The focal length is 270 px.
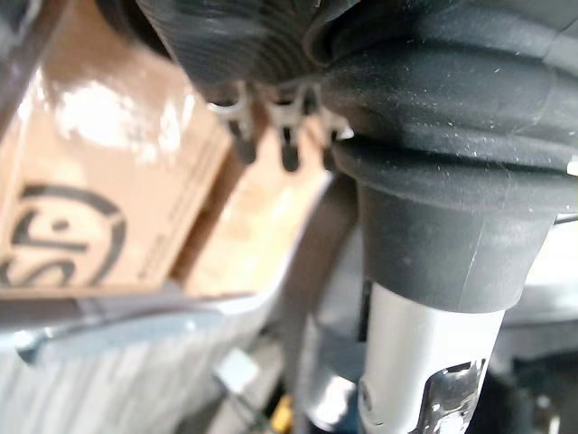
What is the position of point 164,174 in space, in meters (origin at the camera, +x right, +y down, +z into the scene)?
(-0.103, -0.040, 0.212)

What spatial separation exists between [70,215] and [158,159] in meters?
0.066

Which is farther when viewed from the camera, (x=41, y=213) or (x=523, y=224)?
(x=41, y=213)

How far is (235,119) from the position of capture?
0.442 ft

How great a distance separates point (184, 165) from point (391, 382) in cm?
20.8

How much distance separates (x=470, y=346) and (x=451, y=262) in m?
0.032

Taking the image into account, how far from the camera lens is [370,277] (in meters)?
0.085

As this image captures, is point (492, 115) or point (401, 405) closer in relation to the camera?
point (492, 115)

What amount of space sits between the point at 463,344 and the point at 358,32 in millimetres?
88

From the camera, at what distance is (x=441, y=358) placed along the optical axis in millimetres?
83

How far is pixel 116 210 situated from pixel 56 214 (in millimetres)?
34

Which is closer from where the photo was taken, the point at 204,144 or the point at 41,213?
the point at 41,213

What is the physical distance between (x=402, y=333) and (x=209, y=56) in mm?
106

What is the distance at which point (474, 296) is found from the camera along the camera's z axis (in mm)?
71

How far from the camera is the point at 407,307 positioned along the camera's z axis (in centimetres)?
7.8

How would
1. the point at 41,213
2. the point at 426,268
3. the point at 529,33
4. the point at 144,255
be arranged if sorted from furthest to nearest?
the point at 144,255
the point at 41,213
the point at 426,268
the point at 529,33

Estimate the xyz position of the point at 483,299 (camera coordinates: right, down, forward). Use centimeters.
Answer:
(4.9, 1.9, 7.2)

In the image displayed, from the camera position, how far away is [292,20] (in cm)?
7.2

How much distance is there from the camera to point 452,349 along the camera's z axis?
0.081 m

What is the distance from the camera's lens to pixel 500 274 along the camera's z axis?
6.9 centimetres

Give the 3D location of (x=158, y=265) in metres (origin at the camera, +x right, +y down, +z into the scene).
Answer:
(-0.121, 0.035, 0.238)

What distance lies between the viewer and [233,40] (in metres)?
0.080

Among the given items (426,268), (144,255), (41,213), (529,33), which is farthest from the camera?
(144,255)
